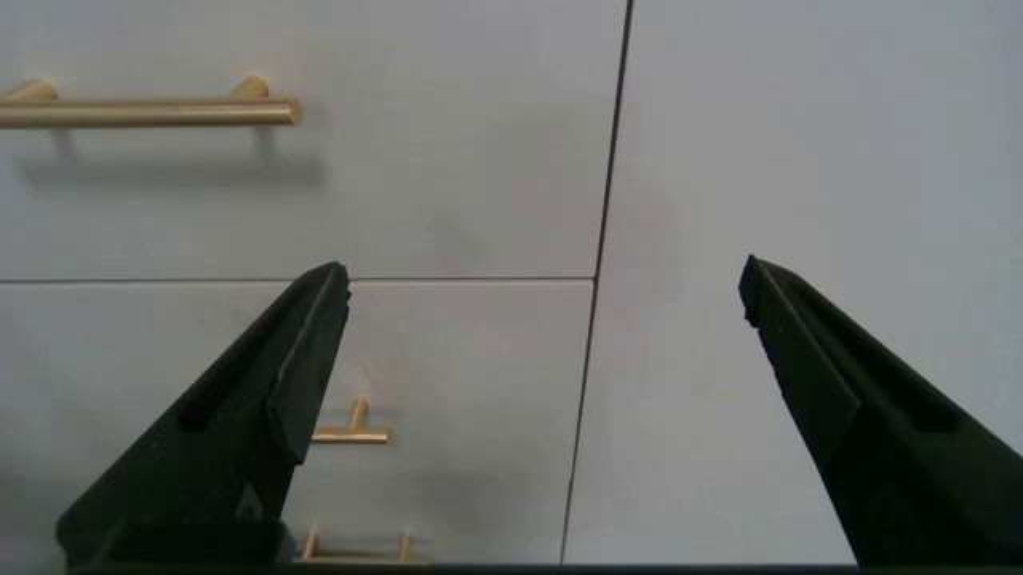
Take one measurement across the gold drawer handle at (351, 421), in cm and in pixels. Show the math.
Physical span: about 2.7 cm
Edges: (351, 403), (351, 443)
Span in the image = 443 - 403 = 40 px
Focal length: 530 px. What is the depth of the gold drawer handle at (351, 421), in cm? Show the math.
Depth = focal length * physical span / span in the image = 530 * 2.7 / 40 = 35.8 cm
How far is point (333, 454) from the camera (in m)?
0.40
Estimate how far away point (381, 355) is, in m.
0.33
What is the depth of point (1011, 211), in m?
0.25
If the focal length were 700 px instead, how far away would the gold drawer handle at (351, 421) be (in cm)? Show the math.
Depth = focal length * physical span / span in the image = 700 * 2.7 / 40 = 47.3 cm
